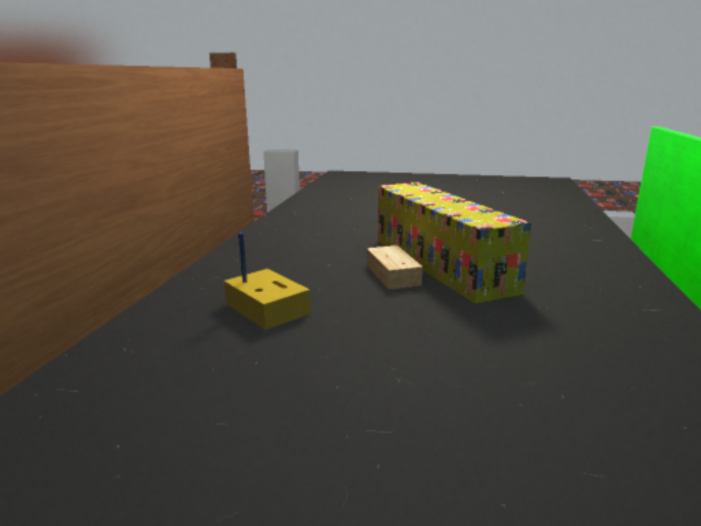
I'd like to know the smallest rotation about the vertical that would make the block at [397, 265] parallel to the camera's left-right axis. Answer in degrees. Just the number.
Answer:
74
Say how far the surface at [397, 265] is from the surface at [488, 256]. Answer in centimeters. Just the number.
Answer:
11.4
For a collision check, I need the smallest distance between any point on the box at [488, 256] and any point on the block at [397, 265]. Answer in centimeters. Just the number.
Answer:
1.7
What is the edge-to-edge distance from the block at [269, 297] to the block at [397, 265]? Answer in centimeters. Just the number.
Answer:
11.1
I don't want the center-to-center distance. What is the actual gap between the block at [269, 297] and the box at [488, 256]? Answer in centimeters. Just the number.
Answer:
17.8
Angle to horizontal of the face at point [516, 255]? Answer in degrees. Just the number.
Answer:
90
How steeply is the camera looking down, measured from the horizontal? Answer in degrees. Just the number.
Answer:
20
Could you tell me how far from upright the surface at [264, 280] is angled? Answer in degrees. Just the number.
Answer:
90
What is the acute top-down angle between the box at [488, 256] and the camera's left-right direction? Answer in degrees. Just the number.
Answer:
68
